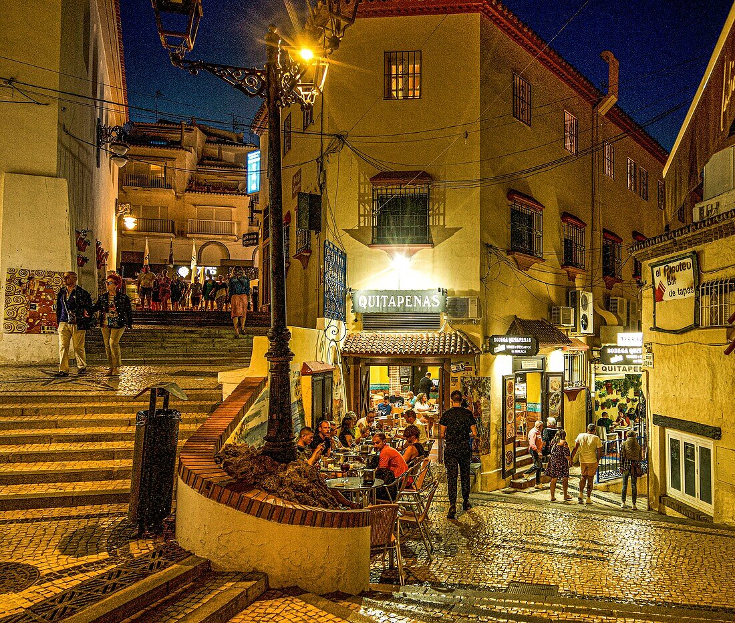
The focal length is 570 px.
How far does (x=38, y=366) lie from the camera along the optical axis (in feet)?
39.6

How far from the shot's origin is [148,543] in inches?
215

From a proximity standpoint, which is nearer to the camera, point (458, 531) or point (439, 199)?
point (458, 531)

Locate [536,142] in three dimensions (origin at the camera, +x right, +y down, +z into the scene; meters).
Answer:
(5.43, -5.42, 18.27)

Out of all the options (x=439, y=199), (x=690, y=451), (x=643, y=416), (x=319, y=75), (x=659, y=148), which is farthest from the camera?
(x=659, y=148)

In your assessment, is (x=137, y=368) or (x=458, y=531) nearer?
(x=458, y=531)

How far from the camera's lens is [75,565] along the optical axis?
486 centimetres

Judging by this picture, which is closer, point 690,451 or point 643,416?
point 690,451

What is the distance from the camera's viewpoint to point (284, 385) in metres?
6.48

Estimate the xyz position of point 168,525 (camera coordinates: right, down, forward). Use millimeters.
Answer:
(-2057, 2219, 5895)

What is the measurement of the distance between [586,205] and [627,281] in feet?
17.3

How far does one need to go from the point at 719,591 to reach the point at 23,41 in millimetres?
15965

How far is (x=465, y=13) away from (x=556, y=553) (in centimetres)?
1419

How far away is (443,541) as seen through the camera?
7.76 metres

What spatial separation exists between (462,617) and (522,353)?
1108 centimetres

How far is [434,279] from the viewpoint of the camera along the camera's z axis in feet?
52.6

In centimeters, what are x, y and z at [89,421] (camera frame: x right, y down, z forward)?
(-383, 151, 784)

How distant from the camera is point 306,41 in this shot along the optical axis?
7.27 meters

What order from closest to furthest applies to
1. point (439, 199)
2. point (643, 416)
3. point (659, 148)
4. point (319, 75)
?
1. point (319, 75)
2. point (439, 199)
3. point (643, 416)
4. point (659, 148)

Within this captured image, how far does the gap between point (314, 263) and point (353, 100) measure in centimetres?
484

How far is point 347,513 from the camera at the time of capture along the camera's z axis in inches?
209

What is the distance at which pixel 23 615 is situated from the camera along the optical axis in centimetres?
398

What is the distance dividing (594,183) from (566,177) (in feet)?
7.26
